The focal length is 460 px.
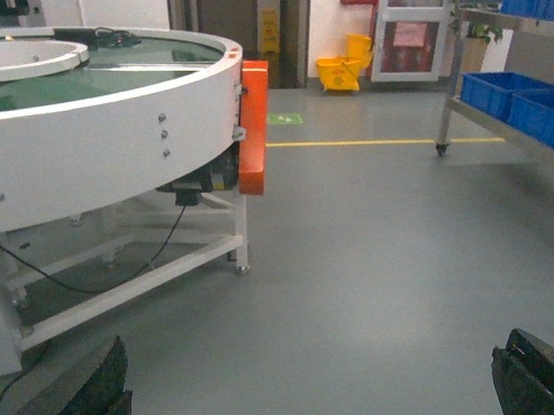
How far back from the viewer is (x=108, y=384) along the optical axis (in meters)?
0.092

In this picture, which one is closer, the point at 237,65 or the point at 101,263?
the point at 237,65

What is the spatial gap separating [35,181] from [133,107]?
26.5 centimetres

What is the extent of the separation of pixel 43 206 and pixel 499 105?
2317 mm

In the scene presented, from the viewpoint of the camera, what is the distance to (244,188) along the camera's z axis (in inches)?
59.89

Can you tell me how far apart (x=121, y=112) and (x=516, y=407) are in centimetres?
104.3

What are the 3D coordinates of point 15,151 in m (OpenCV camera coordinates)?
(-0.522, -0.111, 0.914)

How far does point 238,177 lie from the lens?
4.994 ft

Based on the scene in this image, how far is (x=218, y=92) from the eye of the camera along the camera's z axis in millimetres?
1305

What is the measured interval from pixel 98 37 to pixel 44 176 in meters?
1.336

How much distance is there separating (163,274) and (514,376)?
1560 millimetres

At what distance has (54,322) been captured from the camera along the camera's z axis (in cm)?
133.5

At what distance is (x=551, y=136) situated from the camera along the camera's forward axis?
2.095 m

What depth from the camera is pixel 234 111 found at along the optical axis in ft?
4.746

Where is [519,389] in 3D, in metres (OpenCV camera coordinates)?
(0.055, 0.042, 0.101)

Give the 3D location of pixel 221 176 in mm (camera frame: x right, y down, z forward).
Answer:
(-180, -99, 1507)

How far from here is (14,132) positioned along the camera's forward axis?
902mm

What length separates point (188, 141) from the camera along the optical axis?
121.4 centimetres

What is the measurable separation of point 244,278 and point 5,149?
43.33 inches
